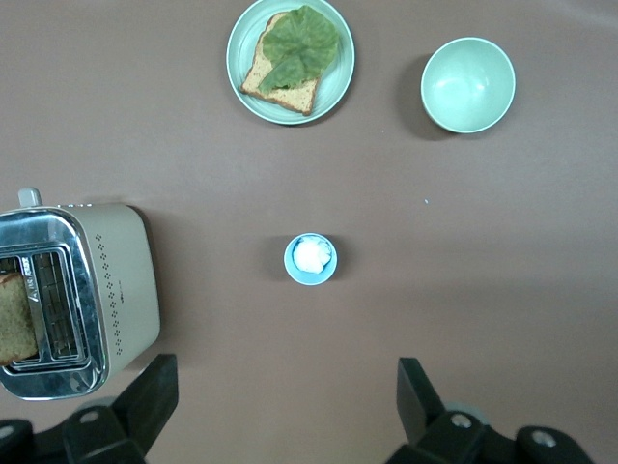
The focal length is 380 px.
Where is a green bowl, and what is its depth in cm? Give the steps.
Pixel: (468, 76)
Opposite edges: (421, 85), (515, 85)
Size in the image = 515 - 421 = 94 px
Physical size ≈ 13.3 cm
Distance = focal length * physical size / size in the image = 380 * 13.3 / 94 = 53.8 cm
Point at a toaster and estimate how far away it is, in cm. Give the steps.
Pixel: (82, 258)
Opposite edges: (80, 204), (80, 395)
Size in the image = 395 - 204 = 191 px
Physical size ≈ 25.4 cm
Distance = focal length * physical size / size in the image = 380 * 25.4 / 191 = 50.5 cm
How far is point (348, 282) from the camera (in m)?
0.632
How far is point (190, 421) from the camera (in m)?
0.671
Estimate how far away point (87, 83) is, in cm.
61.7
